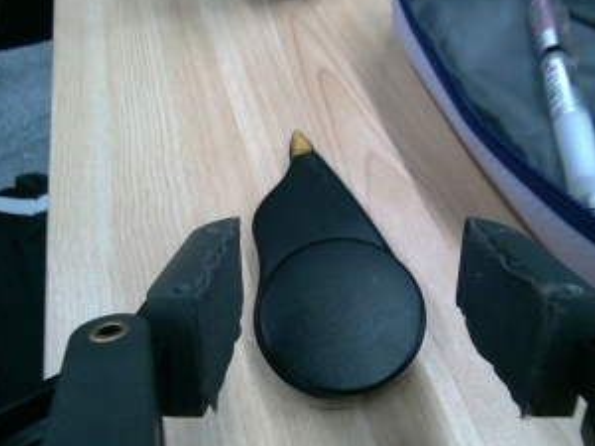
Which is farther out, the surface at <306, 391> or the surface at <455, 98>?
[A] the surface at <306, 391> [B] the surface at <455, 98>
B
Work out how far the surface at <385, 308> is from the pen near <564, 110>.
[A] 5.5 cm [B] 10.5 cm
B
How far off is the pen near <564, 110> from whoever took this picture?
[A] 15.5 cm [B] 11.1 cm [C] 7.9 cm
A
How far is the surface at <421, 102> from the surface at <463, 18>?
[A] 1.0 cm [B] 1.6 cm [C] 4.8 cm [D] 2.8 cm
C
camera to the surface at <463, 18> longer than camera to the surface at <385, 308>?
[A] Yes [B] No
A
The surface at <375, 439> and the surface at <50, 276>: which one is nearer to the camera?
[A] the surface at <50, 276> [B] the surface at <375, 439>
B
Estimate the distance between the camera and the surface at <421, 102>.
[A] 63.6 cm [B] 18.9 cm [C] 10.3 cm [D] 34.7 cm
B
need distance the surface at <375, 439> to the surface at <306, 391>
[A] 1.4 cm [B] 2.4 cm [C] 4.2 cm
B
